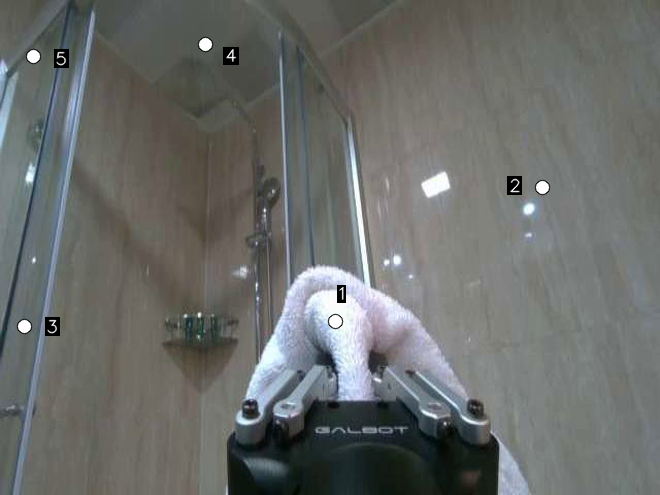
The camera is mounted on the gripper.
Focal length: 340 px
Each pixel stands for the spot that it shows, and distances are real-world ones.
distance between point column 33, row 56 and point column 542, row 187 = 57.8 in
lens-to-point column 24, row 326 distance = 24.8 in
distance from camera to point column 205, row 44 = 45.4 in
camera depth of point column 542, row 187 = 37.2 in
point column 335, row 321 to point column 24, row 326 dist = 28.7 in
